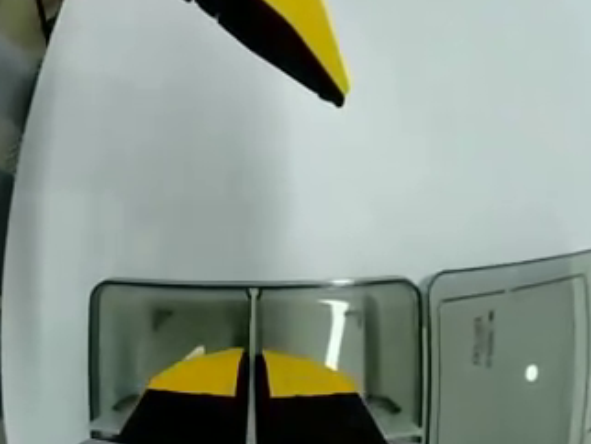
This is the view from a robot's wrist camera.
1. The spot at pixel (507, 2) is how far from the camera in meters?
0.223 m
2. Quick one: depth of the spot at pixel (175, 382) in meters?
0.086 m
3. Give me the depth of the spot at pixel (290, 142). (in meters)
0.188 m
4. How far is the spot at pixel (547, 305) from the spot at pixel (32, 268) in meters?
0.250 m
5. Check: the spot at pixel (169, 195) nearer than 0.4 m to camera? (Y/N)
Y
6. Farther one, the spot at pixel (547, 305) or the spot at pixel (180, 127)?
The spot at pixel (180, 127)
7. Give me the depth of the spot at pixel (32, 268). (in meters)
0.166 m
